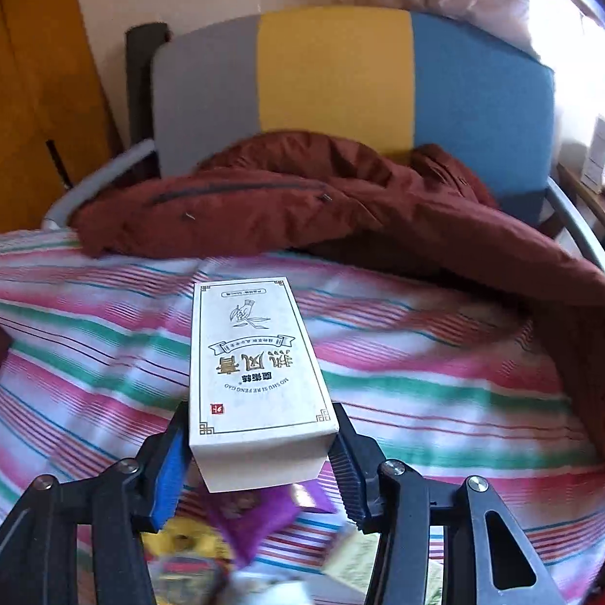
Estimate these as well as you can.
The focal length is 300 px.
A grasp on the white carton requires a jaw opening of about five centimetres.
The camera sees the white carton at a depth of nine centimetres.
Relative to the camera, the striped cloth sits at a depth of eighteen centimetres.
